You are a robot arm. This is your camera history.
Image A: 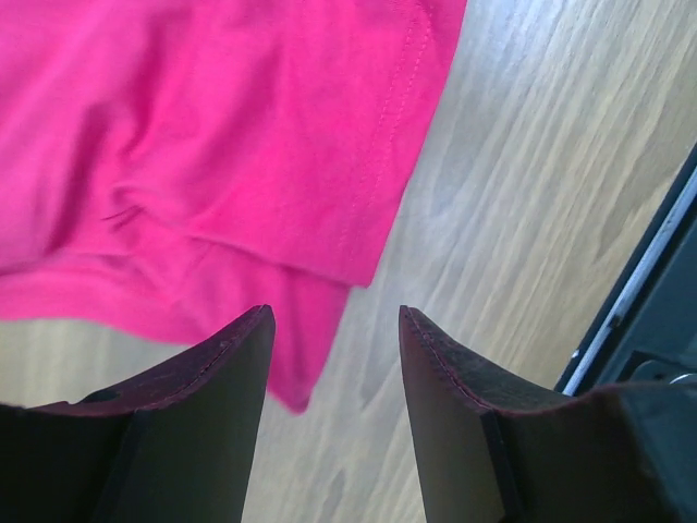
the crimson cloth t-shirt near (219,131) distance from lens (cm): 19
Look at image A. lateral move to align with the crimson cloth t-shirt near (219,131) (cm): 5 to the left
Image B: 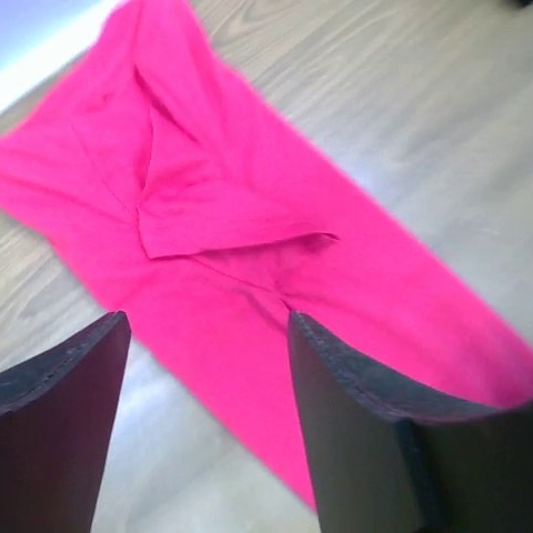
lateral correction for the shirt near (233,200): right
